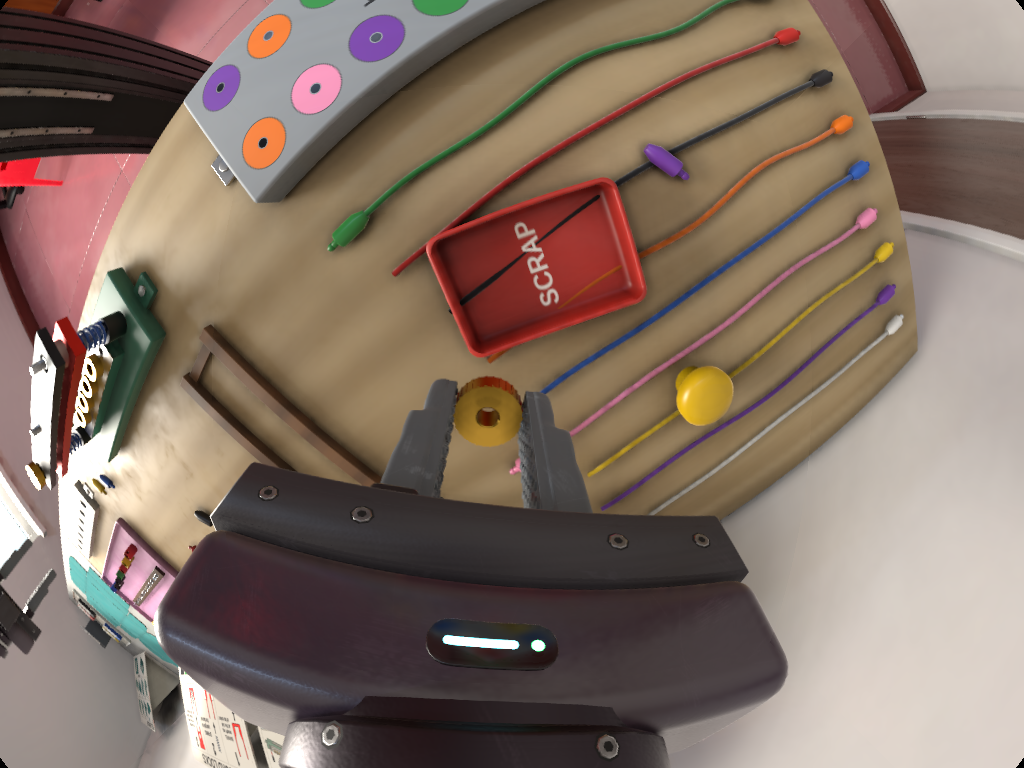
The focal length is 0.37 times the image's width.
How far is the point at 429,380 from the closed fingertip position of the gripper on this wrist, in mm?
101

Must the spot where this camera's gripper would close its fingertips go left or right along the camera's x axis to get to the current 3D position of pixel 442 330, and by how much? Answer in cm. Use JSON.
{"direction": "left", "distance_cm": 3.4}

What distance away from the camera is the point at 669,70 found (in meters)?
0.169

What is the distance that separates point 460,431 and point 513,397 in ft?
0.088

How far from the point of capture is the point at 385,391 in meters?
0.255

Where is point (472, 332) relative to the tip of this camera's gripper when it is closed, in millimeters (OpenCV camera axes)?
(-14, -41, 69)

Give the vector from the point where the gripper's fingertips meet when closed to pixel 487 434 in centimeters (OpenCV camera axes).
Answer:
(0.0, 1.2, -0.5)

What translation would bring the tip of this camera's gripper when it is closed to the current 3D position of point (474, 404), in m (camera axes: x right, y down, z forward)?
(-0.005, -0.001, -0.012)

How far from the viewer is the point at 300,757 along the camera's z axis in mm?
25

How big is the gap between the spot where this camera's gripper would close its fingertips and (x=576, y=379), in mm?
109

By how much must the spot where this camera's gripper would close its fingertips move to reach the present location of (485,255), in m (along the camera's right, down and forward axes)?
(-0.006, -0.085, 0.053)

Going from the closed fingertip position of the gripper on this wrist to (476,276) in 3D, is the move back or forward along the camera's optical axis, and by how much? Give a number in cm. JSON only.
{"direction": "forward", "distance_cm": 5.8}

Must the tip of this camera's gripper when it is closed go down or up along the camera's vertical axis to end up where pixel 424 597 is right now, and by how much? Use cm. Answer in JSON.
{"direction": "down", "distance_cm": 2.4}

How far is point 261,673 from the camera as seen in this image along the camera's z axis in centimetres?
3.3

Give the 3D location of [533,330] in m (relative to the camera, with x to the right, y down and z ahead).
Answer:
(0.013, -0.031, 0.223)

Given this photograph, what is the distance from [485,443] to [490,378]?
0.028m

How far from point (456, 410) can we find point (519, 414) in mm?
26

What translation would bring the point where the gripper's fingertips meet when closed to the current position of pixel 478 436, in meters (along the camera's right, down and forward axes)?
(-0.004, 0.012, -0.005)

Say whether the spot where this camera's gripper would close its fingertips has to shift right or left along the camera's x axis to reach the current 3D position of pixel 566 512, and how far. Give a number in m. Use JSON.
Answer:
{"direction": "right", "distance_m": 0.022}

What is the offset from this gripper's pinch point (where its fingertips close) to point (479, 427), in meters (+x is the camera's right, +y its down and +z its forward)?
(-0.003, 0.008, -0.007)
